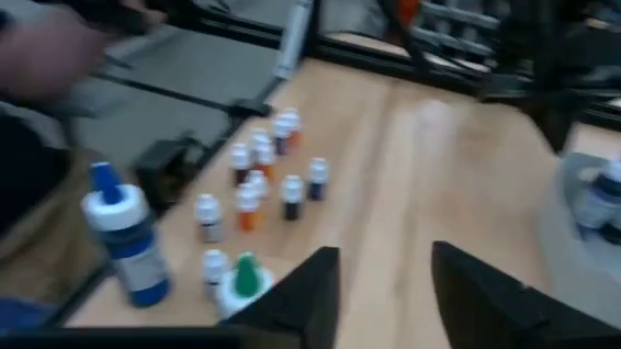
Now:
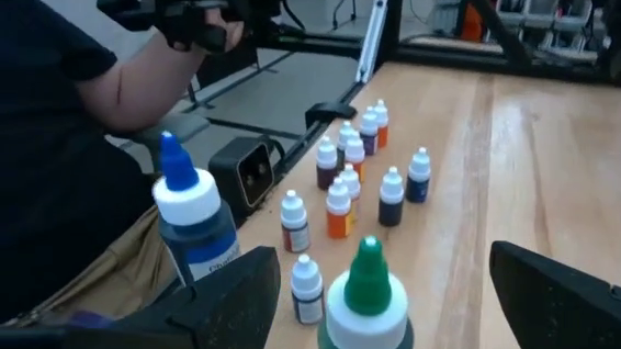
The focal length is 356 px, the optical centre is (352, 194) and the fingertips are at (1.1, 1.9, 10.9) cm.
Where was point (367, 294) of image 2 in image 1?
[247, 286]
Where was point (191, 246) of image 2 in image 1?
[121, 245]
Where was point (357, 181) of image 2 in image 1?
[265, 183]
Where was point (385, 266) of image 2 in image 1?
[259, 269]
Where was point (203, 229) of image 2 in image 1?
[130, 232]
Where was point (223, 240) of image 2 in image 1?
[146, 240]
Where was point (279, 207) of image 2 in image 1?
[193, 206]
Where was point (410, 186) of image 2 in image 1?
[311, 187]
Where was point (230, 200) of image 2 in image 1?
[151, 196]
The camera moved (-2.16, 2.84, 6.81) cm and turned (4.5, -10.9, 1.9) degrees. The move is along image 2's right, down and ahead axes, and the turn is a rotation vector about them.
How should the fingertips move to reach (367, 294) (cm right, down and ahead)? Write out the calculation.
In image 1: (247, 286)
Lens distortion: small
Corrected for the turn = (247, 286) rotated by (-4.5, 10.9, -1.9) degrees = (319, 315)
Disparity in x = 319 − 367 = -48 px
Pixels from centre = 319 − 352 = -33 px
Depth = (focal length × move right − pixels from centre × move ahead) / disparity = (356 × (-2.16) − (-33) × 6.81) / (-48) = (-768.96 − (-224.73)) / (-48) = -544.23 / (-48) = 11.3 cm
Right of the camera = (x − centre x) × depth / focal length = (367 − 352) × 11.3 / 356 = 0.5 cm
Down from the camera = (y − centre y) × depth / focal length = (294 − 194) × 11.3 / 356 = 3.2 cm
From the fingertips = (right, down, depth) − fingertips = (0.5, 3.2, 11.3) − (1.1, 1.9, 10.9) = (-0.6, 1.3, 0.4) cm
Between the fingers? maybe
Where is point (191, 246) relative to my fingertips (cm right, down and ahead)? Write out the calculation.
In image 1: (121, 245)
Lens distortion: small
Corrected for the turn = (121, 245) rotated by (-4.5, 10.9, -1.9) degrees = (207, 274)
Disparity in y = 274 − 246 = 28 px
Pixels from centre = 274 − 194 = 80 px
Depth = (focal length × move down − pixels from centre × move ahead) / disparity = (356 × 2.84 − 80 × 6.81) / 28 = (1011.04 − 544.8) / 28 = 466.24 / 28 = 16.7 cm
Right of the camera = (x − centre x) × depth / focal length = (191 − 352) × 16.7 / 356 = -7.6 cm
Down from the camera = (y − centre y) × depth / focal length = (246 − 194) × 16.7 / 356 = 2.4 cm
From the fingertips = (right, down, depth) − fingertips = (-7.6, 2.4, 16.7) − (1.1, 1.9, 10.9) = (-8.7, 0.5, 5.8) cm
Between the fingers? no
